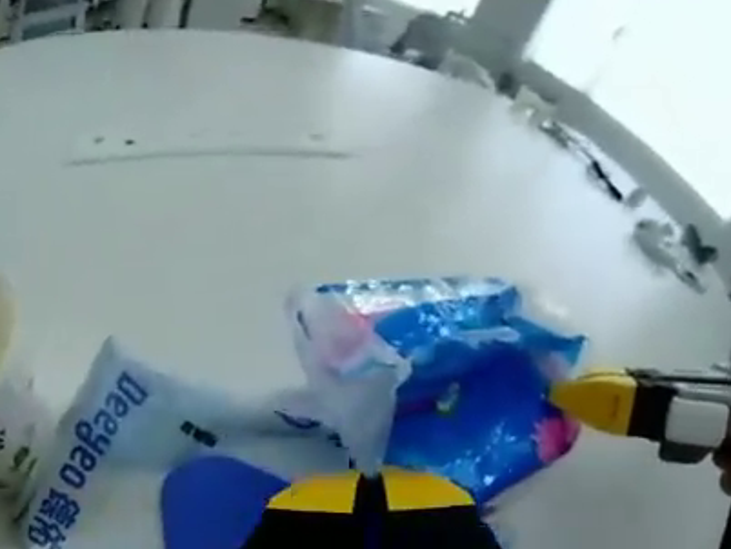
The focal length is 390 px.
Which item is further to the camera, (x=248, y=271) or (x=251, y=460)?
(x=248, y=271)

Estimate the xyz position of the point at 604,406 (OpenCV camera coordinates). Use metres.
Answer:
(0.115, 0.060, 0.151)

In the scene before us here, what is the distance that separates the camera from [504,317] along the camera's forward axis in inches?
7.37

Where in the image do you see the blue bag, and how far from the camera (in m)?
(457,386), 0.150 m

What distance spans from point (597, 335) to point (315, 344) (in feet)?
1.094

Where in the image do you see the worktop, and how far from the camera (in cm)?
(284, 131), 40.5 cm

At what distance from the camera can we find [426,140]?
536 mm

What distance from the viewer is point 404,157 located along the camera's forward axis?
18.08 inches

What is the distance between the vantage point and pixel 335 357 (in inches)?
5.11

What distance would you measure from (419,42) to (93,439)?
8.702 feet

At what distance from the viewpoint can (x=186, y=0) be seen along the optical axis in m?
2.002

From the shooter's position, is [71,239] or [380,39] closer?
[71,239]

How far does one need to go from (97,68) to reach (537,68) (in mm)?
2644

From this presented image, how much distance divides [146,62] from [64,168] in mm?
333

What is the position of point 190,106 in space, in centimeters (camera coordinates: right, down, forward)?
(-20.1, -19.9, 38.5)

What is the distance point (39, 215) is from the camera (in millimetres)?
206

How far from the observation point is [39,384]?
137 mm

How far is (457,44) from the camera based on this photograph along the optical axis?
200.2 centimetres

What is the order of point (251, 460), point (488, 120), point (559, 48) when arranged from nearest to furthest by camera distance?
point (251, 460) < point (488, 120) < point (559, 48)
